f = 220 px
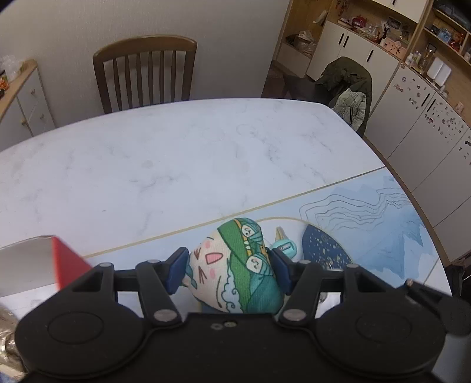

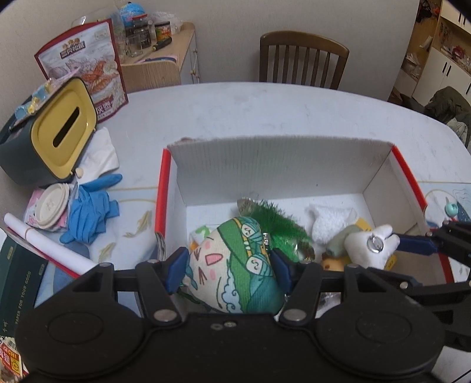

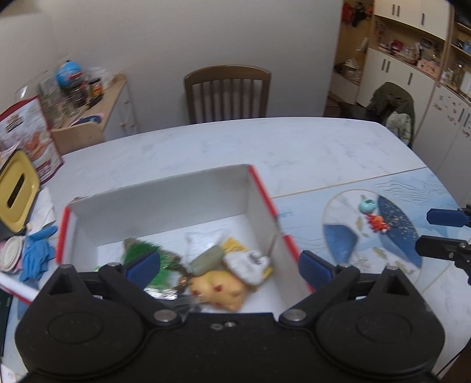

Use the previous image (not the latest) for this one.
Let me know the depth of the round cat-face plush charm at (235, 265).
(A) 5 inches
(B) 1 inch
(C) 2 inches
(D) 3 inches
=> A
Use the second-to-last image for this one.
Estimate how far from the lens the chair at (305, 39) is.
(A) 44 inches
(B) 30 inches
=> B
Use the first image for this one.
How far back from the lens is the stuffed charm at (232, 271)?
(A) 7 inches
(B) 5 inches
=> B
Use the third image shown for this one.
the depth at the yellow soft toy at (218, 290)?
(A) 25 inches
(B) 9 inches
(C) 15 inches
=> B
